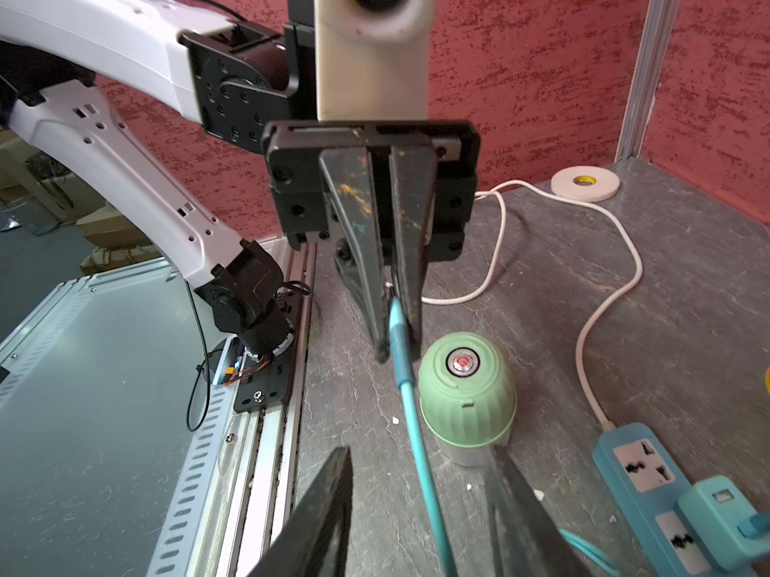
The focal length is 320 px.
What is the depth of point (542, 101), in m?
0.655
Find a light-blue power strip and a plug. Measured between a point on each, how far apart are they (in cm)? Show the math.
Light-blue power strip: at (641, 473), depth: about 27.0 cm
Plug: at (715, 506), depth: about 21.3 cm
Offset across the image: about 1.5 cm
Depth offset = 27.0 - 21.3 = 5.7 cm
Distance = sqrt(offset across the image^2 + depth offset^2) = sqrt(1.5^2 + 5.7^2) = 5.9 cm
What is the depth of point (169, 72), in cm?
21.3
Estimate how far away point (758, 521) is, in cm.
18.9
